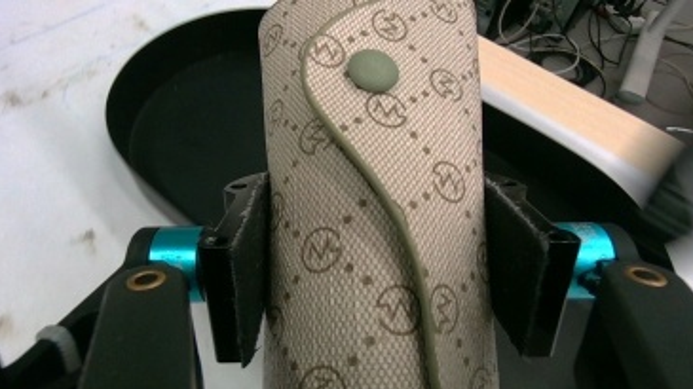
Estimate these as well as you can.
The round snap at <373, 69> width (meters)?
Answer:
0.011 meters.
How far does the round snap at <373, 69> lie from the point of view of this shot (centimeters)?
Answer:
9.0 centimeters.
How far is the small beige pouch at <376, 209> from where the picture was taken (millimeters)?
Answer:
88 millimeters.
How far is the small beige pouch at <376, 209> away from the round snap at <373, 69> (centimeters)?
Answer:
3.1 centimeters.
